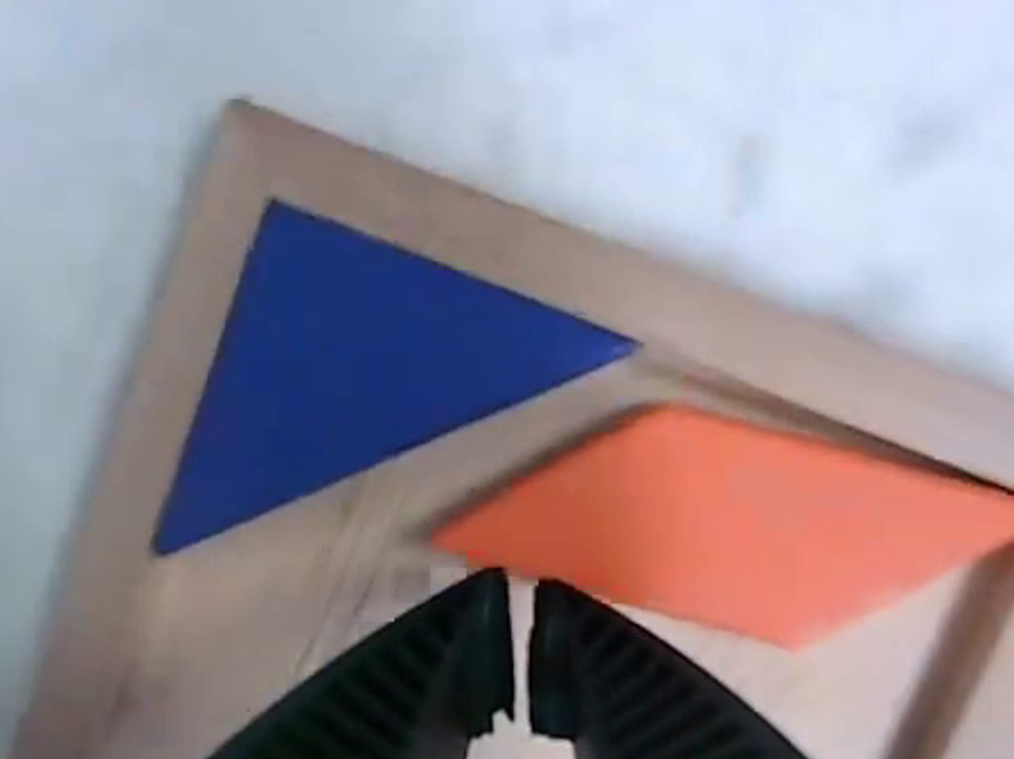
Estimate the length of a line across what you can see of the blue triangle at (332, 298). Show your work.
Actual size ~ 3.7 cm
Endpoints: (292, 205), (399, 454)
Size in pixels = sqrt((399 - 292)**2 + (454 - 205)**2) = 271 px
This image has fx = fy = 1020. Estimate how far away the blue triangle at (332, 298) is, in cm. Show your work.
Distance = focal length * actual size / size in pixels = 1020 * 3.7 / 271 = 13.9 cm
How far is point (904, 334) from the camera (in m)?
0.140
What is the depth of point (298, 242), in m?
0.139
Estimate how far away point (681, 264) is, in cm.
14.2
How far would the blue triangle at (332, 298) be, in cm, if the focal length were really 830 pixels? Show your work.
Distance = focal length * actual size / size in pixels = 830 * 3.7 / 271 = 11.3 cm
